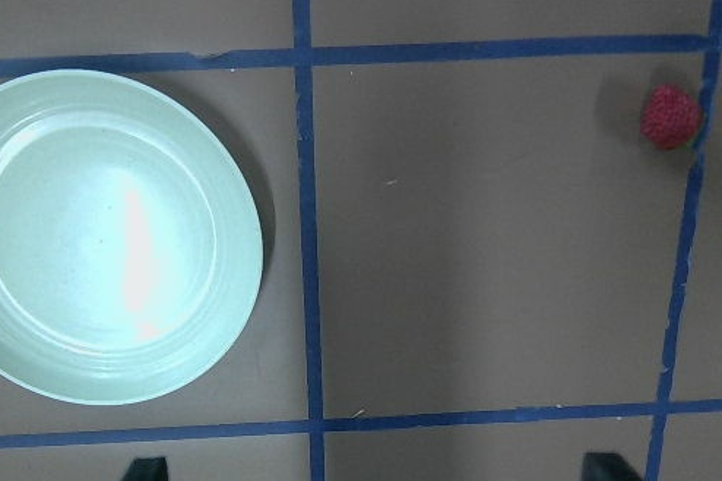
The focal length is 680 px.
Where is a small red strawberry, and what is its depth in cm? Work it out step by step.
Pixel: (671, 122)
Endpoints: (648, 104), (696, 135)
Apparent size = √((696 - 648)² + (135 - 104)²) = 57 px
Real size ≈ 3.2 cm
Depth = focal length · real size / apparent size = 680 · 3.2 / 57 = 38.2 cm
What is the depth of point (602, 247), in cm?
43.6
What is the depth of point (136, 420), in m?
0.463
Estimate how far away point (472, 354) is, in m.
0.456
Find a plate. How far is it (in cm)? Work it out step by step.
Pixel: (86, 225)
Endpoints: (16, 382), (160, 94)
Apparent size = √((160 - 16)² + (382 - 94)²) = 322 px
Real size ≈ 19.8 cm
Depth = focal length · real size / apparent size = 680 · 19.8 / 322 = 41.8 cm
